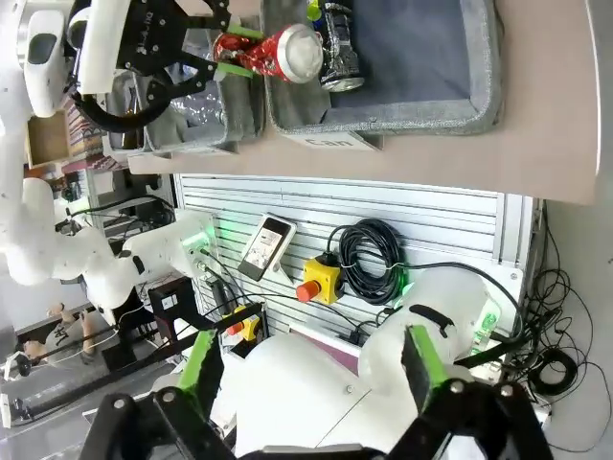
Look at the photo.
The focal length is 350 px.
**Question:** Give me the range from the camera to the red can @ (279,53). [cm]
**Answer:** 25.2 cm

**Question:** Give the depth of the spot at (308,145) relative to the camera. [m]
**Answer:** 0.496 m

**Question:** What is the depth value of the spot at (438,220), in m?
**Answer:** 0.553 m

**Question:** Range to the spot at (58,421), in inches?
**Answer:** 103.0 in

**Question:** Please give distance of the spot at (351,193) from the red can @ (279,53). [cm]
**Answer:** 42.5 cm

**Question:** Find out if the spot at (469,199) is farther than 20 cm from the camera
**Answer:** yes

